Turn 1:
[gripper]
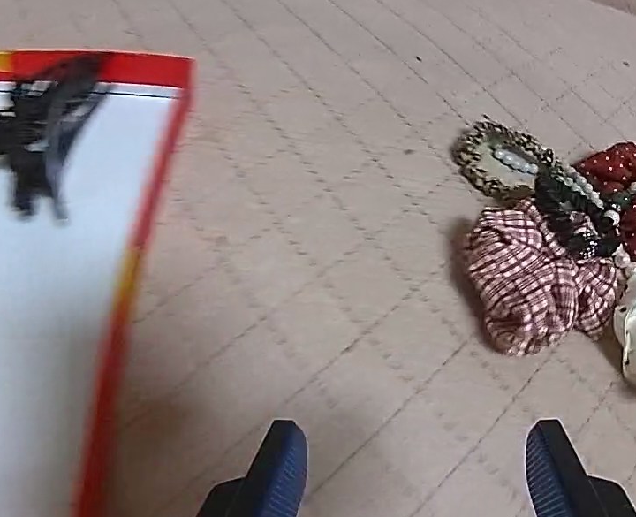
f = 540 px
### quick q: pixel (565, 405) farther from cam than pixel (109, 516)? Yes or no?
yes

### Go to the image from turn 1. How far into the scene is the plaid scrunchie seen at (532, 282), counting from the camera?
about 23.1 centimeters

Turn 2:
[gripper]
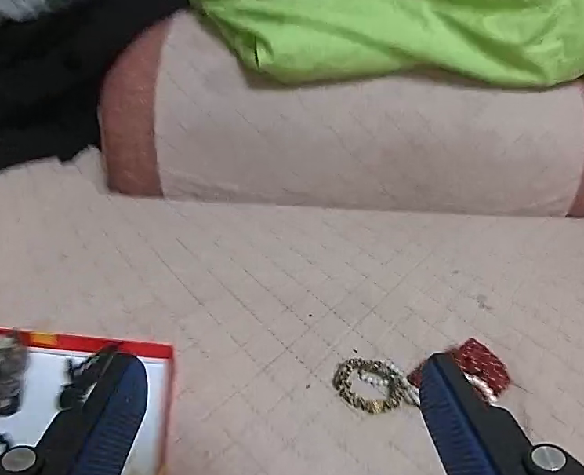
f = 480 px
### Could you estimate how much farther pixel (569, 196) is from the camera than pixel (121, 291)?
about 14.5 centimeters

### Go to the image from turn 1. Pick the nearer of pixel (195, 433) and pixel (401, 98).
pixel (195, 433)

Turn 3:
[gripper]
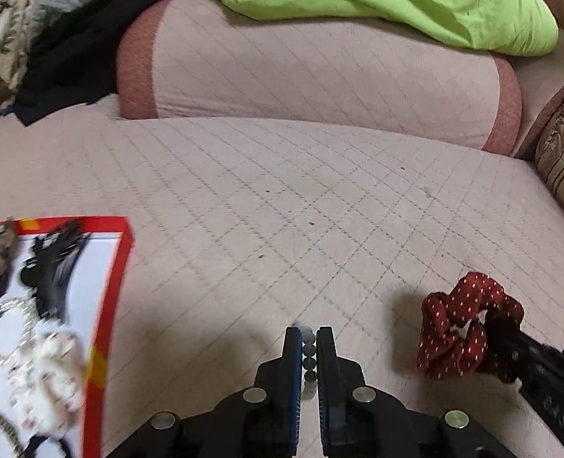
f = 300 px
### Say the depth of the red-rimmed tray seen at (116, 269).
about 22.2 centimeters

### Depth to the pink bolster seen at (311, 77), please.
about 42.7 centimeters

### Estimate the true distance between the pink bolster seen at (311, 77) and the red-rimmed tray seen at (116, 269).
about 38.6 centimeters

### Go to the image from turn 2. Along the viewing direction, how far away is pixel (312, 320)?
about 49.8 centimeters

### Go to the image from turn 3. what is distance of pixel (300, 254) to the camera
about 27.0 centimeters

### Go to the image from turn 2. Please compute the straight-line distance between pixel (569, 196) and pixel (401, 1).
about 38.4 centimeters

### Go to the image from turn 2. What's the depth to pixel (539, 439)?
about 39.4 centimeters

